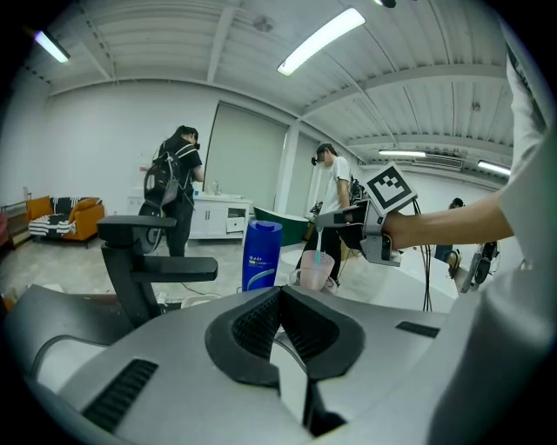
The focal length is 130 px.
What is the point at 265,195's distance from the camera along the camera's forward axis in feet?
9.441

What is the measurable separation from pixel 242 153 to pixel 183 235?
1963 mm

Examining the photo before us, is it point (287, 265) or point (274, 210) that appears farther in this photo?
point (274, 210)

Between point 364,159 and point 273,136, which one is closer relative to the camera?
point 273,136

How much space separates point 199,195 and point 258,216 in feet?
3.366

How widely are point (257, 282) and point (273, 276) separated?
28 mm

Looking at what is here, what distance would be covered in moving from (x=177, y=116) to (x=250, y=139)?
1.402m

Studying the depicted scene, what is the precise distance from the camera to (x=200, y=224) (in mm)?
1739

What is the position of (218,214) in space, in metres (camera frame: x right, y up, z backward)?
(-0.906, 0.117, -1.843)

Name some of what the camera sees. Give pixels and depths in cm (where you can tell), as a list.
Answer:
- black faucet [138, 251]
- blue bottle [262, 253]: 18.7 cm

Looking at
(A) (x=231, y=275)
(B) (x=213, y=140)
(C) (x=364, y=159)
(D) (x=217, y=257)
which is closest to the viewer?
(A) (x=231, y=275)

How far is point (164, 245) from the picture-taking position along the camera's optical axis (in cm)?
159.1

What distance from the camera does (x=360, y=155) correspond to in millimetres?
3715

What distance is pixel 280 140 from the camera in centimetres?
268.3

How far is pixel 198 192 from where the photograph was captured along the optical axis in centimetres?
194.3

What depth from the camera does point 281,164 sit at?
283.4 cm

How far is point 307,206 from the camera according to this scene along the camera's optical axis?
351.6 centimetres

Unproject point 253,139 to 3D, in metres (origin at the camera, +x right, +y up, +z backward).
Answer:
(-0.536, 1.684, -2.387)
